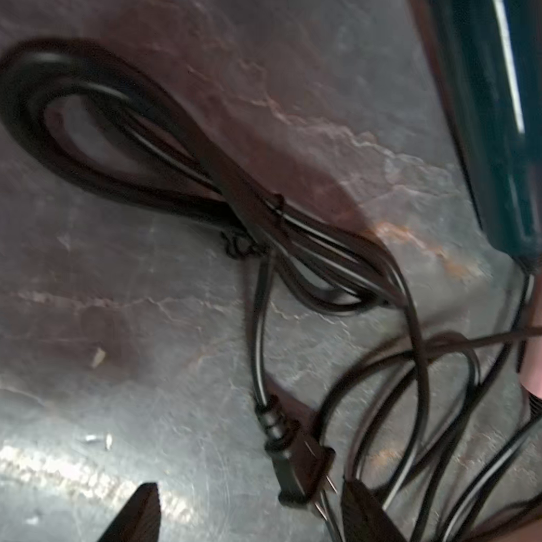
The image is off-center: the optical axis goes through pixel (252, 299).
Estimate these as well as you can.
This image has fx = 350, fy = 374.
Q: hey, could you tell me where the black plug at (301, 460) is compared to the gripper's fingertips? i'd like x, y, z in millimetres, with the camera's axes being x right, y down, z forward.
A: 20, 9, 43
